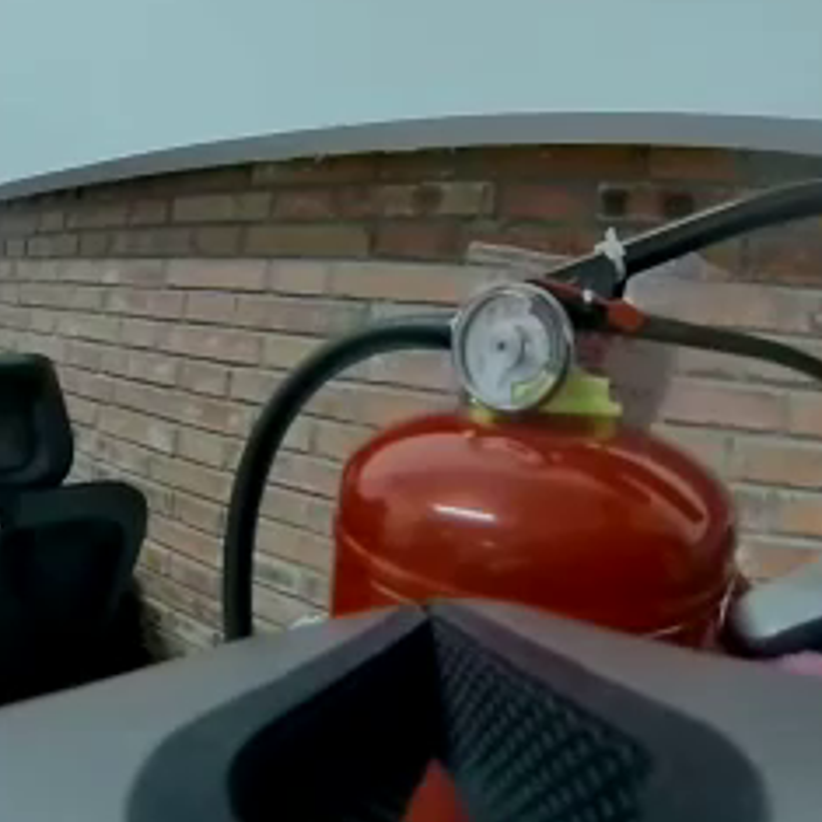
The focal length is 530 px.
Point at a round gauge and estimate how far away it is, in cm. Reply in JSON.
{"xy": [515, 337], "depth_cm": 14.8}
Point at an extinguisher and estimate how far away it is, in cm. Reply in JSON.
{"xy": [540, 498], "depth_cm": 12.4}
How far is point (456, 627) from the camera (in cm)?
9.7
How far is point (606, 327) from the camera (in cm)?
14.7
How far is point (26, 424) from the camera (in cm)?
46.9
